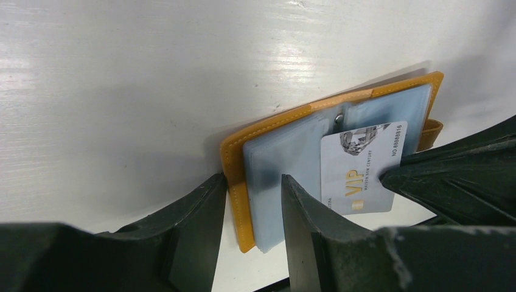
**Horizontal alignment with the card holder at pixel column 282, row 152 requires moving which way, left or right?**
right

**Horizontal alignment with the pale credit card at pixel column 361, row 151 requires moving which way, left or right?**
right

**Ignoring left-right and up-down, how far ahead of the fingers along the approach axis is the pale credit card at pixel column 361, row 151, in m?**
0.026 m

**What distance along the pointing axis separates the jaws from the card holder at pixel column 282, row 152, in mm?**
11 mm

